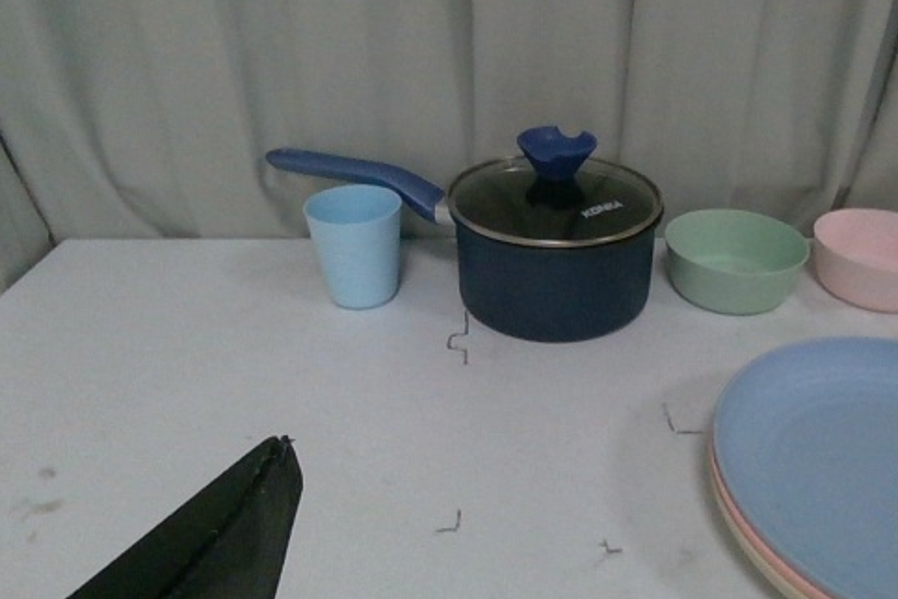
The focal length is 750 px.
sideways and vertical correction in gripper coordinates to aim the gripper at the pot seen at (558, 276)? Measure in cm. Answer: 2.1 cm right / 18.9 cm down
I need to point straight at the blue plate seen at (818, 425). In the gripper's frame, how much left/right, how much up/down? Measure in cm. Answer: 18.1 cm right / 23.8 cm down
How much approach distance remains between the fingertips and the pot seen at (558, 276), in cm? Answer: 38.7 cm
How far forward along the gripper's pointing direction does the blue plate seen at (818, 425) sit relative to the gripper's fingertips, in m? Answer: 0.283 m
